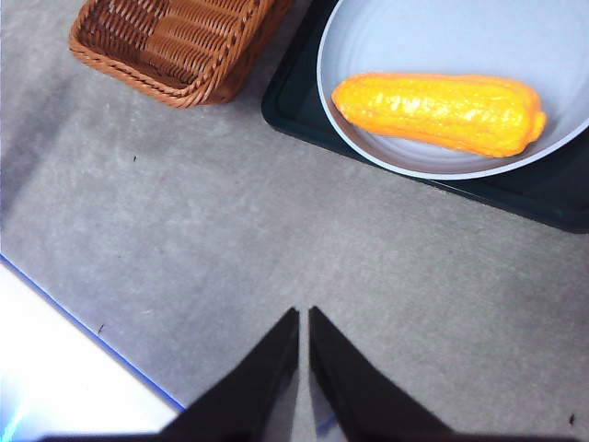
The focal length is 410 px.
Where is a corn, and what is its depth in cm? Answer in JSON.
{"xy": [485, 115], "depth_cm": 24.0}
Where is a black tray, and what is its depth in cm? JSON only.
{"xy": [547, 191], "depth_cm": 25.8}
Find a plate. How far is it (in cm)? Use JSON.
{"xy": [530, 41], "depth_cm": 28.3}
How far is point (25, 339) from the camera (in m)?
0.40
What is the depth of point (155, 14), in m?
0.43
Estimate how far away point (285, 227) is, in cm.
32.4
